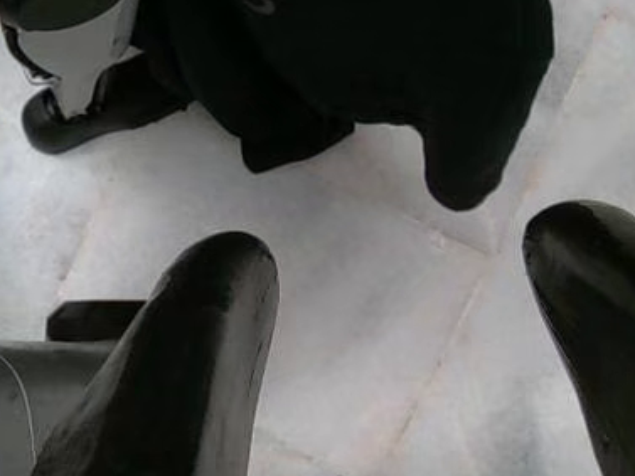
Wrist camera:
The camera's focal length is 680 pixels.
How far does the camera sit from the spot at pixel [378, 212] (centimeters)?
69 cm
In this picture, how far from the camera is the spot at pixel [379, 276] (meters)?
0.68 m
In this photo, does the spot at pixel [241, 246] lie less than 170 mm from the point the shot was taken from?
Yep
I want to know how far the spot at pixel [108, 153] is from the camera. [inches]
27 in
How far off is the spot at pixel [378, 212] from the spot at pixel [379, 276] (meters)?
0.07 m
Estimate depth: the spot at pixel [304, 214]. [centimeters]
68 cm
